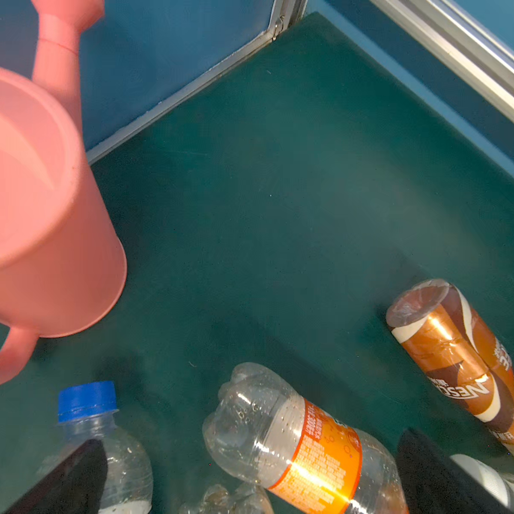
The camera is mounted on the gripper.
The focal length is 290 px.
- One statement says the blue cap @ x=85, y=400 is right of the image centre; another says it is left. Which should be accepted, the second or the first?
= the second
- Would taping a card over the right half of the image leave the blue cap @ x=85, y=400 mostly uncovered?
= yes
